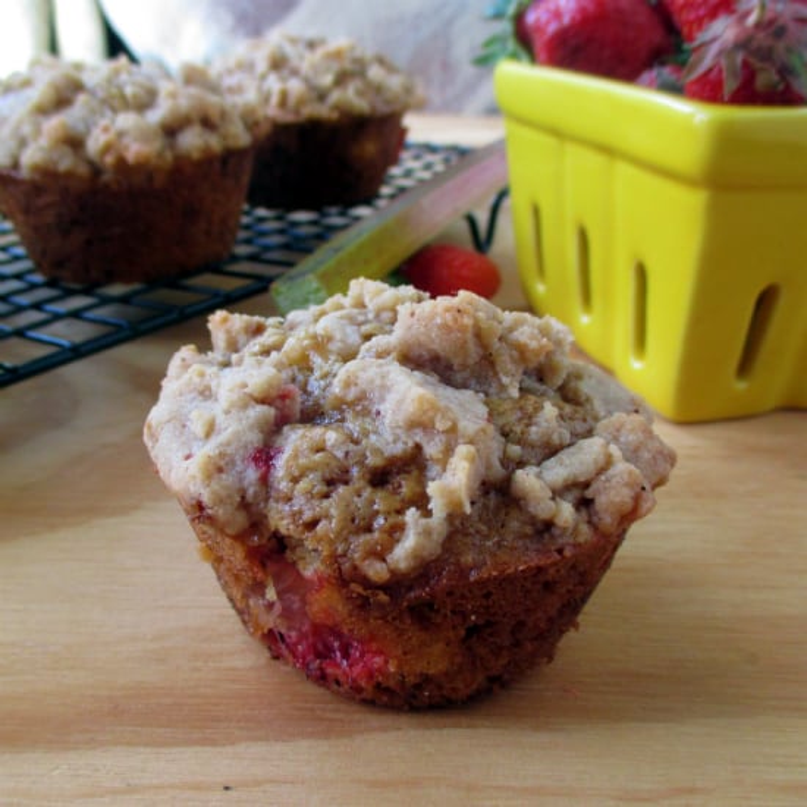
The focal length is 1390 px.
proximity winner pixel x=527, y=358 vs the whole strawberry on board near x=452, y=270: Pixel x=527, y=358
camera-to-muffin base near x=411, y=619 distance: 20.6 cm
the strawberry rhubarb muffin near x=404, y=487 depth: 20.0 cm
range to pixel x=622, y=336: 32.4 cm
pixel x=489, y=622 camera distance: 21.1 cm
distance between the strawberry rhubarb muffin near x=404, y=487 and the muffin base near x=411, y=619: 2.1 cm
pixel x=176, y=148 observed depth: 35.3 cm
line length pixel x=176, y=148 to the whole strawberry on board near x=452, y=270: 8.0 cm
